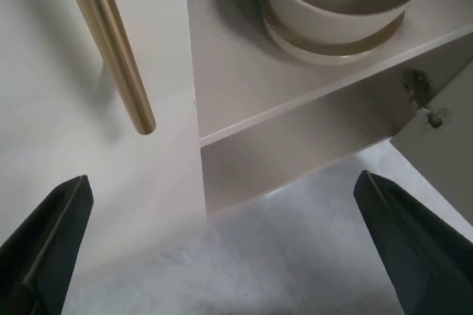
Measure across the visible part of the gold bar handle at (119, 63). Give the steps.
Physical span ~ 1.2 cm
Opposite edges: (106, 70), (134, 57)
Apparent span = sqrt((134 - 106)**2 + (70 - 57)**2) = 31 px
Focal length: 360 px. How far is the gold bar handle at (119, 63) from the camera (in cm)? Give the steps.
Depth = focal length * physical span / apparent span = 360 * 1.2 / 31 = 13.9 cm
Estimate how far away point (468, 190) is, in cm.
52.8
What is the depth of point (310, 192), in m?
0.706
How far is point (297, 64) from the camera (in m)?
0.346
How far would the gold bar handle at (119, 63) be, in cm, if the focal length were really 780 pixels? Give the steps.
Depth = focal length * physical span / apparent span = 780 * 1.2 / 31 = 30.2 cm
